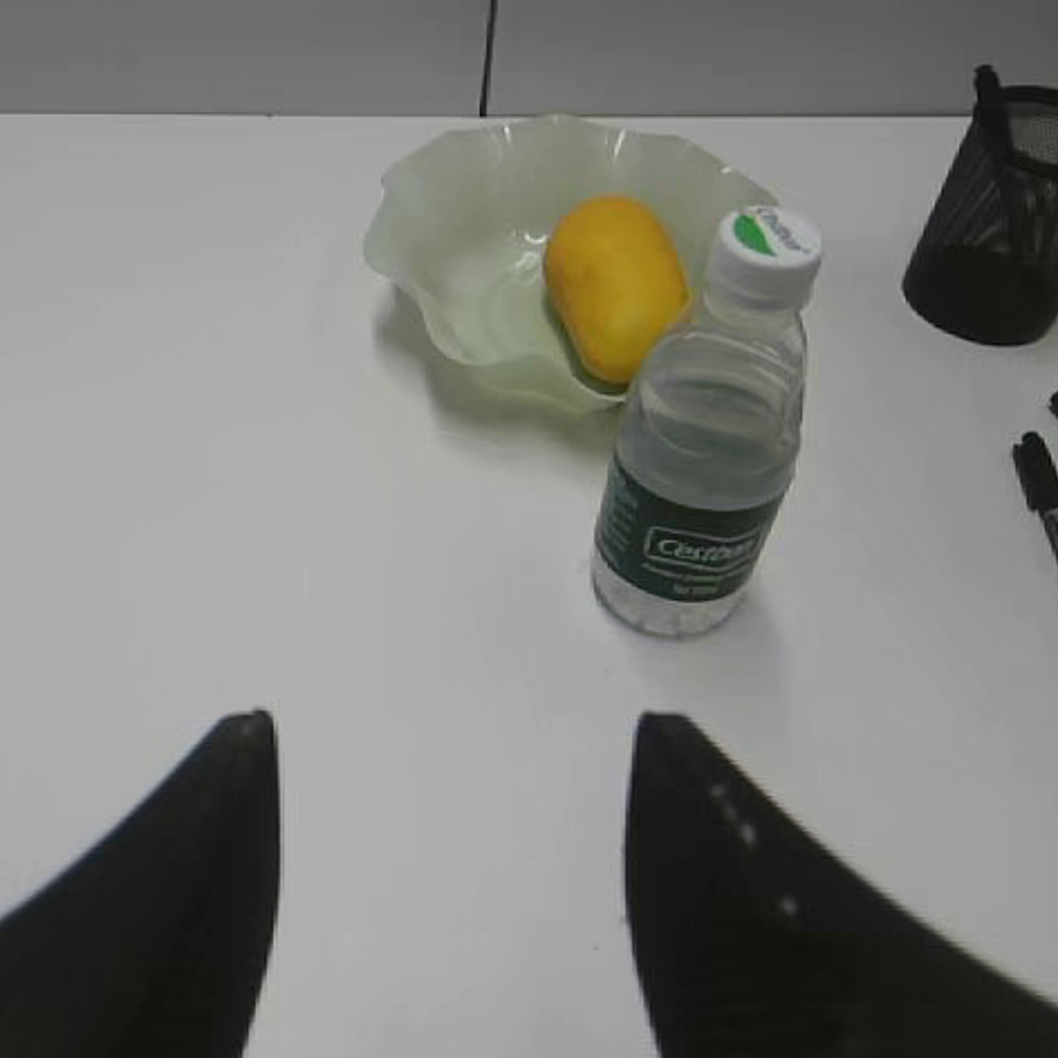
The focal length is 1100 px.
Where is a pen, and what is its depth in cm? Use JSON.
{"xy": [1041, 483], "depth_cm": 49.0}
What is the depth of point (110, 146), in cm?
65.2
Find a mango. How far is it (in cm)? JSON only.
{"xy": [617, 290], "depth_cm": 50.4}
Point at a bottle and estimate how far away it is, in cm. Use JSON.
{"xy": [702, 469], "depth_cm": 36.4}
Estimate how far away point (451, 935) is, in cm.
34.9
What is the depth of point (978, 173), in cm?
52.9
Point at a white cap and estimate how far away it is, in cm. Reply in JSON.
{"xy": [763, 267], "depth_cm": 31.6}
